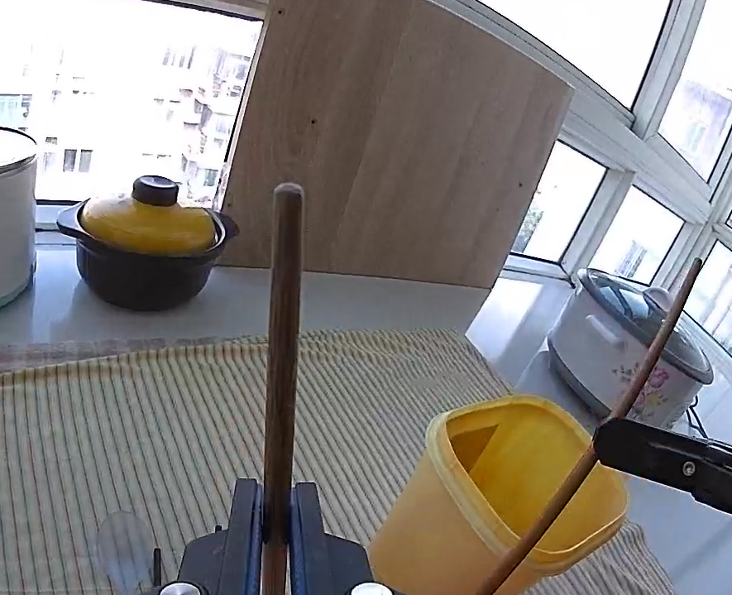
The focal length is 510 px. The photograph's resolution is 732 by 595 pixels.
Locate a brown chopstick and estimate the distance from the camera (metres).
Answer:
(283, 358), 0.098 metres

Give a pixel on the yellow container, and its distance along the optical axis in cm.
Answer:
(510, 499), 36.4 cm

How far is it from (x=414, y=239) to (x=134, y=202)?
17.46 inches

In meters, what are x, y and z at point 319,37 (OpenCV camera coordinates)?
(-0.041, -0.308, 0.546)

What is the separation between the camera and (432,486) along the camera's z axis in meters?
0.267

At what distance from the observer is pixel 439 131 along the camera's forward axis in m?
0.707

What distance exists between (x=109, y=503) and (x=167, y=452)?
0.068 metres

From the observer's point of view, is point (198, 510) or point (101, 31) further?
point (101, 31)

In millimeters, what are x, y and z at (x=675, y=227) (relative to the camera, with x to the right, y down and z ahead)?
(1138, -286, 1608)

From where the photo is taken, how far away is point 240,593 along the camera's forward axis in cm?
7.1

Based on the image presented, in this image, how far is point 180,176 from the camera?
0.655 metres

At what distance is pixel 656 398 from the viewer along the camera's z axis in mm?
632

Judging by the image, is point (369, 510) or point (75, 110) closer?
point (369, 510)

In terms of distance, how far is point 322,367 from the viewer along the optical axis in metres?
0.524

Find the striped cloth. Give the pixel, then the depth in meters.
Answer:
(22, 441), 0.296 meters

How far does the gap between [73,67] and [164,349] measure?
372 mm

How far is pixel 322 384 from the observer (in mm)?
498

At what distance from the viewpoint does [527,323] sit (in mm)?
894

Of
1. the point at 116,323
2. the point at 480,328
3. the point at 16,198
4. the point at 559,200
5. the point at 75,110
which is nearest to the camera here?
the point at 16,198

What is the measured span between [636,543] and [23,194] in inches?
28.93
